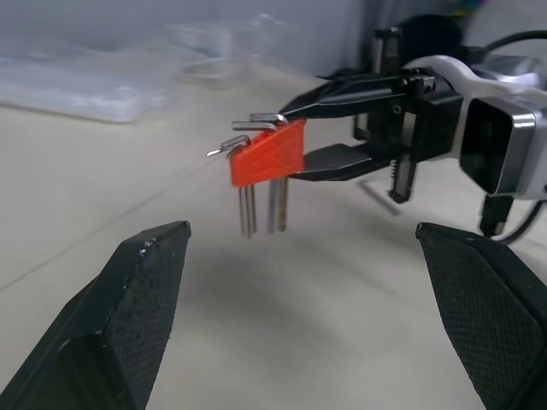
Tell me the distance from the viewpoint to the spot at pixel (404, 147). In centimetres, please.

19.0 cm, roughly.

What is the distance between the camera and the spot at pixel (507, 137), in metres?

0.150 m from the camera.

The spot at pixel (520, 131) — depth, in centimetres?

14.7 cm.

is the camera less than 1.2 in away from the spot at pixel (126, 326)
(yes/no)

No

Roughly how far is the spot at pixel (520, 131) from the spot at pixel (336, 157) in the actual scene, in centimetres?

~8.9 cm

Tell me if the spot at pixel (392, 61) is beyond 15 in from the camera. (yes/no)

No

